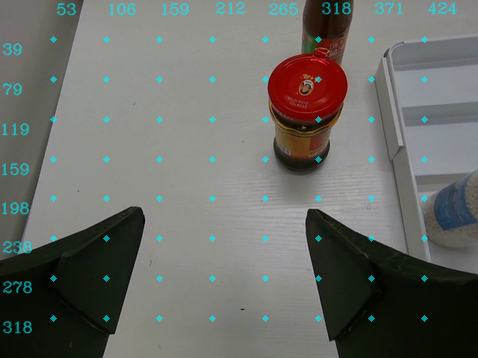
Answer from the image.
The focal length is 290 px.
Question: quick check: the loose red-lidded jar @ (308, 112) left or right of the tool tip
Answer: right

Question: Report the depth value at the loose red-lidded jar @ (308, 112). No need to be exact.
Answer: about 24 centimetres

